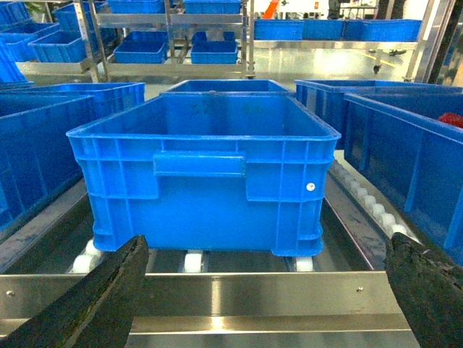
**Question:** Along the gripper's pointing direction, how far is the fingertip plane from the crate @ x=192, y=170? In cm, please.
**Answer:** 20.5 cm

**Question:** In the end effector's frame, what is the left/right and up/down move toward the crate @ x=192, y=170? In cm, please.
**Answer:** Left by 6.1 cm, then down by 8.3 cm

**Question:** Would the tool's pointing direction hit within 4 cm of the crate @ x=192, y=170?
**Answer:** No

